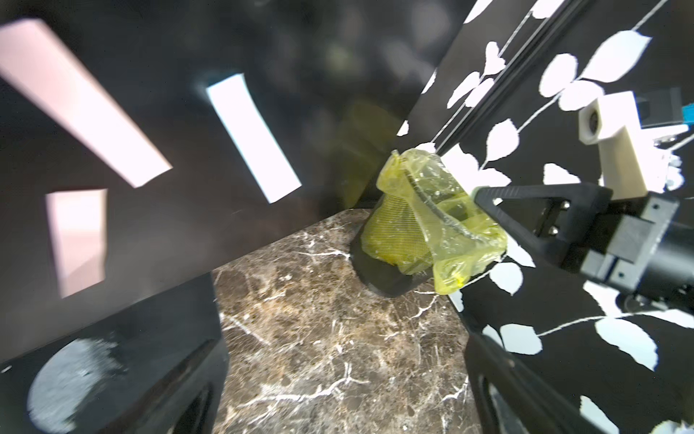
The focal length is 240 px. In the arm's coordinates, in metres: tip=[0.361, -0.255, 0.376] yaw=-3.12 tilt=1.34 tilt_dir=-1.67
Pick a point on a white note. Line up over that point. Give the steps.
White note: pixel (253, 135)
Spot straight below the gripper: below the picture
Offset right in the picture: about -0.064 m
Offset up in the picture: about 0.102 m
Picture right, in the arm's axes = (cos(yaw), sin(yaw)) = (cos(-3.12), sin(-3.12)) = (-1.000, -0.022)
Picture up, in the arm's axes = (-sin(yaw), cos(yaw)) = (0.022, -1.000)
Move = offset right * picture right + offset up * picture up = -0.064 * (-1.000, -0.022) + 0.102 * (0.022, -1.000) = (0.066, -0.101) m
Goal = tip + move = (0.361, -0.255) + (0.066, -0.101) = (0.427, -0.356) m
Length of the move = sqrt(0.066^2 + (-0.101)^2) = 0.121 m
Lined up before moving (within 0.02 m)? 0.121 >= 0.02, so no
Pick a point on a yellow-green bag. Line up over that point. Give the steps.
Yellow-green bag: pixel (413, 225)
Spot straight below the gripper: below the picture
Offset right in the picture: about 0.229 m
Offset up in the picture: about 0.295 m
Picture right, in the arm's axes = (cos(yaw), sin(yaw)) = (cos(-3.12), sin(-3.12)) = (-1.000, -0.022)
Picture up, in the arm's axes = (-sin(yaw), cos(yaw)) = (0.022, -1.000)
Move = offset right * picture right + offset up * picture up = 0.229 * (-1.000, -0.022) + 0.295 * (0.022, -1.000) = (-0.223, -0.300) m
Goal = tip + move = (0.361, -0.255) + (-0.223, -0.300) = (0.138, -0.555) m
Length of the move = sqrt((-0.223)^2 + (-0.300)^2) = 0.374 m
Lined up before moving (within 0.02 m)? 0.374 >= 0.02, so no
